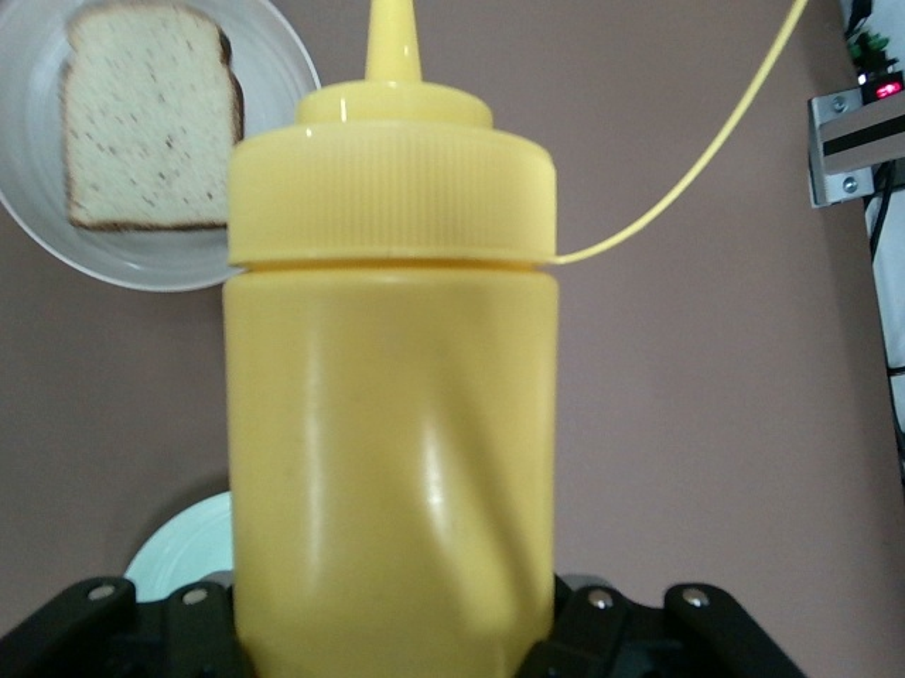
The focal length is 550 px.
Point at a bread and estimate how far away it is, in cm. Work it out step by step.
Location: (152, 95)
Endpoints: (62, 115), (242, 115)
Apparent size = 242 - 62 = 180 px
Real size ≈ 10.4 cm
Depth = focal length * real size / apparent size = 550 * 10.4 / 180 = 31.8 cm
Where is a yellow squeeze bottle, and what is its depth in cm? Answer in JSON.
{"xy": [390, 304], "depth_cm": 7.7}
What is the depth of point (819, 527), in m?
0.445
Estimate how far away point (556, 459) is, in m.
0.406
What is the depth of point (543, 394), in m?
0.091
